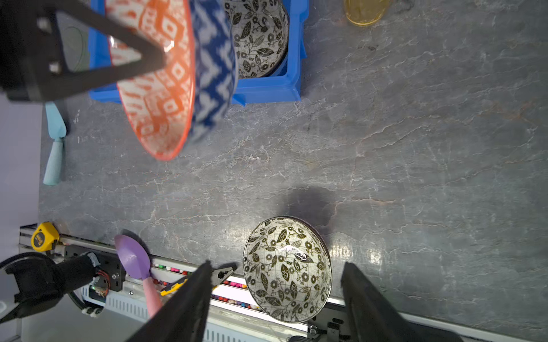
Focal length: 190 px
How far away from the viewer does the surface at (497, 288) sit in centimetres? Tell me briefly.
Along the camera's viewing axis, the surface at (497, 288) is 23.8 centimeters out.

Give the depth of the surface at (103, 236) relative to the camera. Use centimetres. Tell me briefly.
From the viewpoint of this photo, the surface at (103, 236) is 45.2 centimeters away.

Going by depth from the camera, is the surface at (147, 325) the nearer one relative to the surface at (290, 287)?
Yes.

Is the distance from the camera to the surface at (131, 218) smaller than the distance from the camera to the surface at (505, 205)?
No.

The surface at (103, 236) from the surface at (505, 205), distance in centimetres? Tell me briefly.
Going straight from the surface at (103, 236) to the surface at (505, 205) covers 73.3 centimeters.

